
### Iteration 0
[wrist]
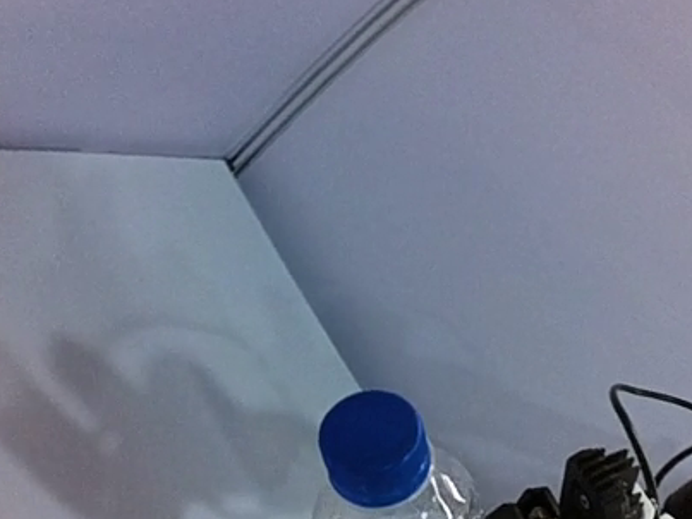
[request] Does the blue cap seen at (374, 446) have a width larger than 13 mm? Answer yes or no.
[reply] Yes
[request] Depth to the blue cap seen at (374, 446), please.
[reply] Around 153 mm

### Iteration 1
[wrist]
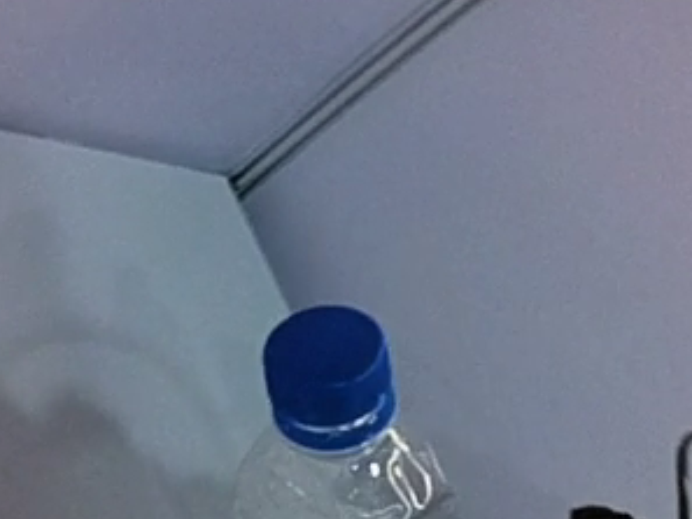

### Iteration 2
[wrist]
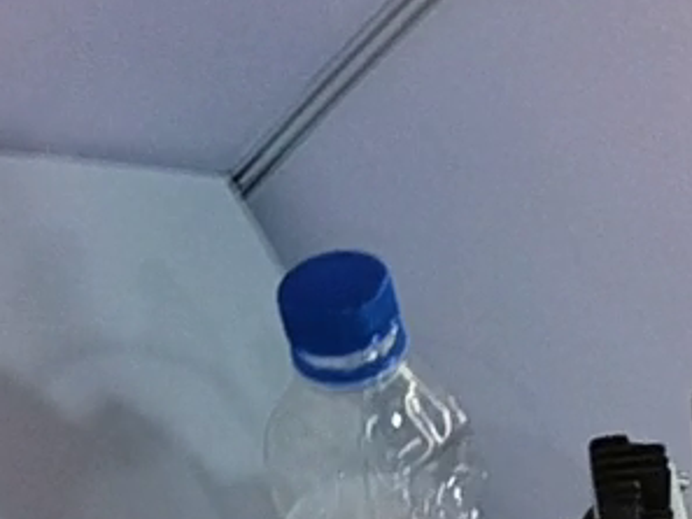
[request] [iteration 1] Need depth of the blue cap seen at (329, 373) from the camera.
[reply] Around 180 mm
